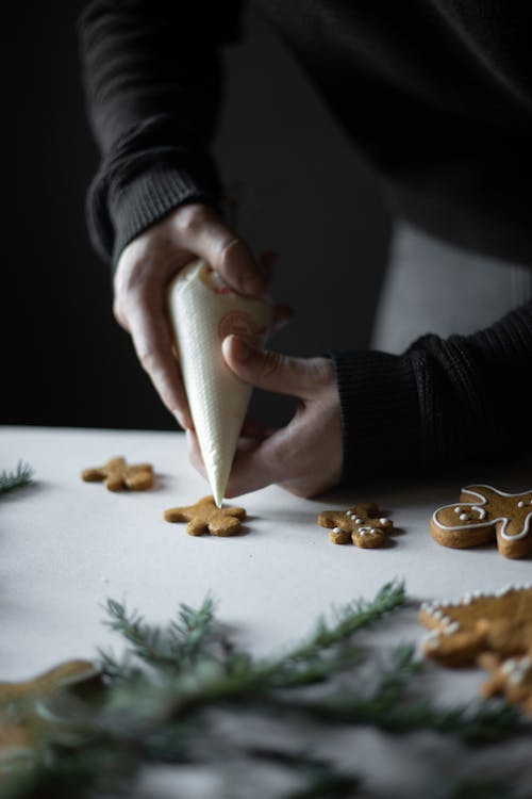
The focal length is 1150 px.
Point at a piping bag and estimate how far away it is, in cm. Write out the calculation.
Pixel: (209, 364)
Edges: (202, 260), (219, 505)
Span in pixels = √((219 − 202)² + (505 − 260)²) = 246 px
Physical span ≈ 19.7 cm
Distance from the camera = focal length × physical span / span in pixels = 1150 × 19.7 / 246 = 92.1 cm
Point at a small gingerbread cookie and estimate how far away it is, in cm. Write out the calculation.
Pixel: (208, 518)
Edges: (164, 514), (242, 521)
Span in pixels = √((242 − 164)² + (521 − 514)²) = 78 px
Physical span ≈ 5.9 cm
Distance from the camera = focal length × physical span / span in pixels = 1150 × 5.9 / 78 = 87.0 cm
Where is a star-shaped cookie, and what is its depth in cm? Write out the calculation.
Pixel: (120, 475)
Edges: (81, 473), (152, 477)
Span in pixels = √((152 − 81)² + (477 − 473)²) = 71 px
Physical span ≈ 5.9 cm
Distance from the camera = focal length × physical span / span in pixels = 1150 × 5.9 / 71 = 95.6 cm
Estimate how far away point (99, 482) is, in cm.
95.3
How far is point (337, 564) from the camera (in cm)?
81.6
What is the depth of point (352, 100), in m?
1.232
